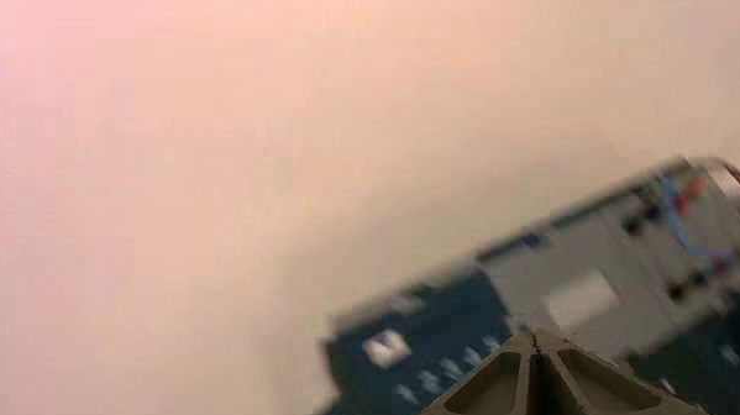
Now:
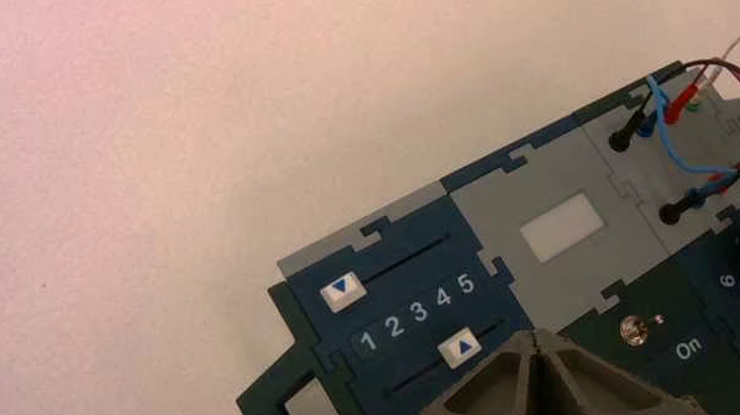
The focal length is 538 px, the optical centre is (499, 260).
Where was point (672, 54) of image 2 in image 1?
[679, 154]
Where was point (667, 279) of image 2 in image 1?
[674, 350]
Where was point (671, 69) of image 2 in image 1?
[678, 166]
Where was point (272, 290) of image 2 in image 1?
[325, 343]
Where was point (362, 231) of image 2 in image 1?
[403, 294]
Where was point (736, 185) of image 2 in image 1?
[736, 269]
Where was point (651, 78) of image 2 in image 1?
[660, 173]
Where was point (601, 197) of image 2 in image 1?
[615, 274]
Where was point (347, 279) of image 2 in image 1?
[390, 336]
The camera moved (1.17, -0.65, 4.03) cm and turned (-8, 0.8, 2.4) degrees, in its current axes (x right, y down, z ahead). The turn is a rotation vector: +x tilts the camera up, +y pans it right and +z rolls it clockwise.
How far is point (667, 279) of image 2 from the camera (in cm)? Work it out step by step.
In image 1: (674, 350)
Lens distortion: small
With the camera's turn undone = (674, 350) rotated by (8, -0.8, -2.4) degrees = (666, 267)
Parallax in y = 267 - 279 = -12 px
Pixels from centre = 267 - 260 = 7 px
Depth = (focal length * move down - pixels from centre * move ahead) / parallax = (538 * (-0.65) - 7 * 4.03) / (-12) = (-349.7 - 28.21) / (-12) = -377.91 / (-12) = 31.5 cm
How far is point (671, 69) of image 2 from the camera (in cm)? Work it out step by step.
In image 1: (678, 166)
Lens distortion: small
With the camera's turn undone = (678, 166) rotated by (8, -0.8, -2.4) degrees = (670, 79)
Parallax in y = 79 - 69 = 10 px
Pixels from centre = 79 - 260 = -181 px
Depth = (focal length * move down - pixels from centre * move ahead) / parallax = (538 * (-0.65) - (-181) * 4.03) / 10 = (-349.7 - (-729.43)) / 10 = 379.73 / 10 = 38.0 cm
